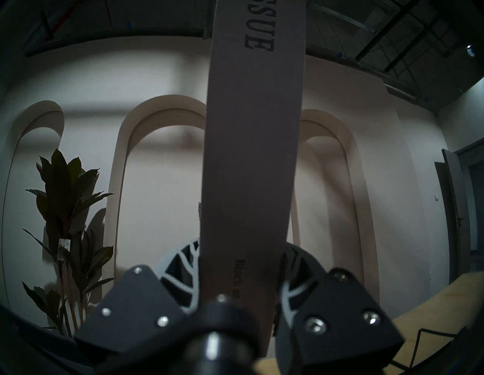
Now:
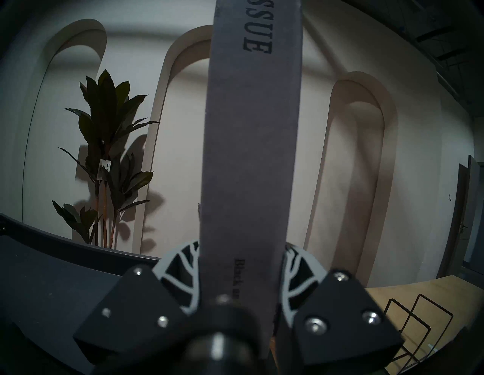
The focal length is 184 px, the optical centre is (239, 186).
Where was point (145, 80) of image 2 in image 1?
[102, 155]
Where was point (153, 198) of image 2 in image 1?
[118, 275]
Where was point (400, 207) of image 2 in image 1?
[388, 226]
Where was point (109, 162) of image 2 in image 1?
[68, 241]
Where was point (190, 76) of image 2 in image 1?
[148, 145]
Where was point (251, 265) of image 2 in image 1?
moved
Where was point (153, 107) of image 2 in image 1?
[111, 180]
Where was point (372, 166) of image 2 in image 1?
[345, 194]
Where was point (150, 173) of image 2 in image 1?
[111, 248]
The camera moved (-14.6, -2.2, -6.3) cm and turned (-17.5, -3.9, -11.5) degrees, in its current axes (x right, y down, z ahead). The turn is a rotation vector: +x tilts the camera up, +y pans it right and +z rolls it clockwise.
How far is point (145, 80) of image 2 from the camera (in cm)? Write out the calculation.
Match in image 1: (102, 155)
Lens distortion: too large to triangulate
Depth by eye ≈ 118.4 cm
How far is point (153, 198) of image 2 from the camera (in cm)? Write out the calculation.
Match in image 1: (118, 275)
Lens distortion: too large to triangulate
Depth by eye ≈ 145.2 cm
